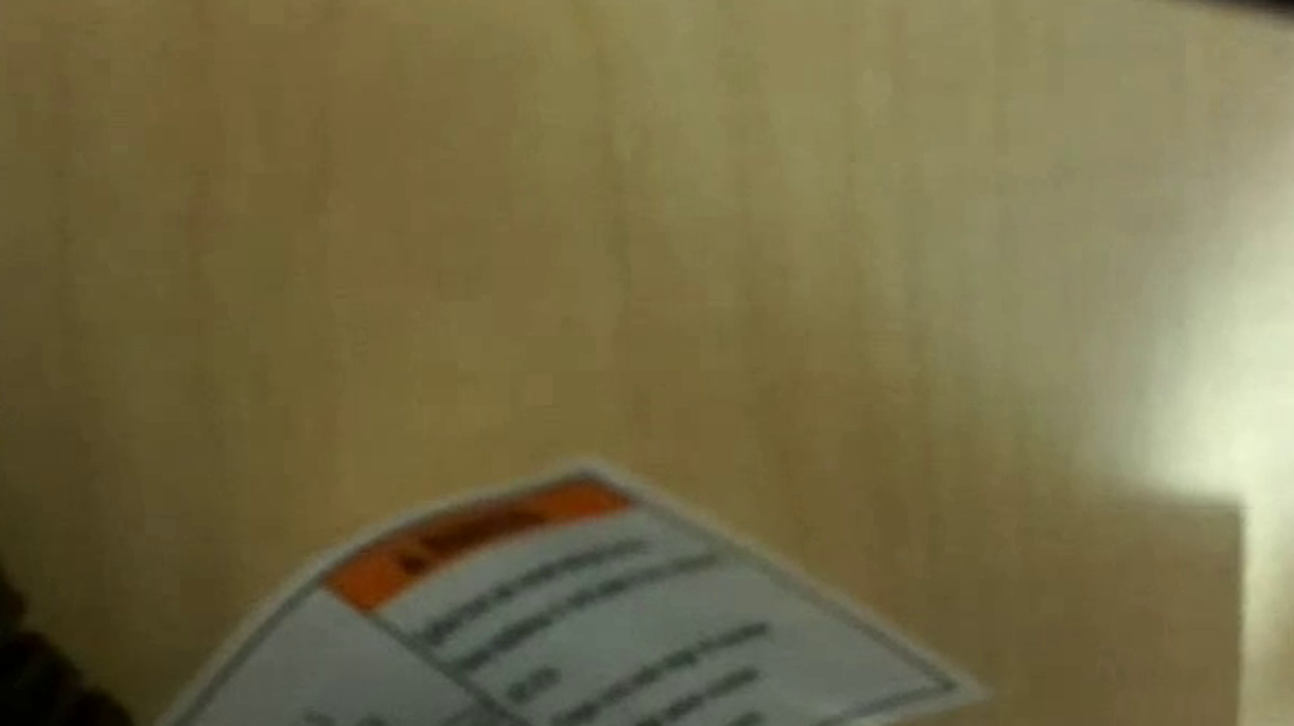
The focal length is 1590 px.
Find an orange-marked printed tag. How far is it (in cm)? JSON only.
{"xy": [432, 545], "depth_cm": 14.2}
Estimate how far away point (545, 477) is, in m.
0.15
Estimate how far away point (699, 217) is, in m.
0.15
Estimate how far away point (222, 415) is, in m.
0.14
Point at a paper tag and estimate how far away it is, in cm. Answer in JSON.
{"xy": [549, 614], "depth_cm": 14.5}
